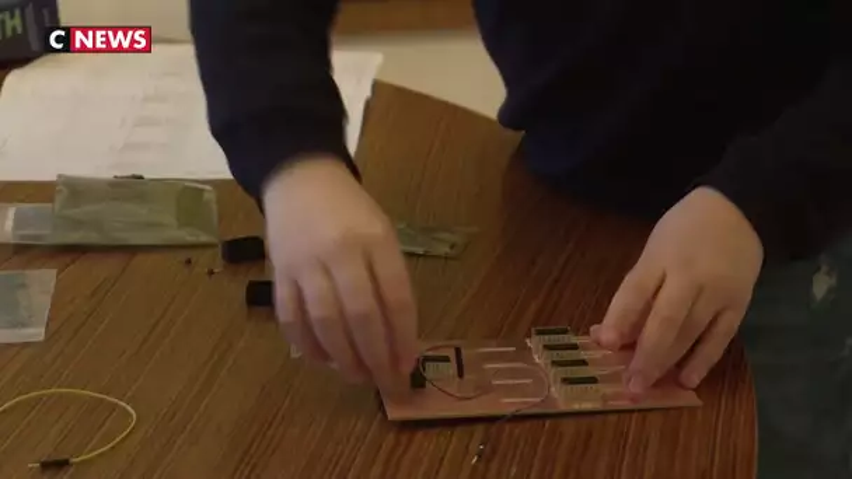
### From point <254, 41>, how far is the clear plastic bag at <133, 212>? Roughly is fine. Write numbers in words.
twenty-two centimetres

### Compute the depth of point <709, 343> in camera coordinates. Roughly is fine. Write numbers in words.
one hundred twenty-three centimetres

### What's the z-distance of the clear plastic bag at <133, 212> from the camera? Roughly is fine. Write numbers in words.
one hundred forty-three centimetres

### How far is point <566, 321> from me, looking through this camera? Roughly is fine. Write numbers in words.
one hundred thirty centimetres

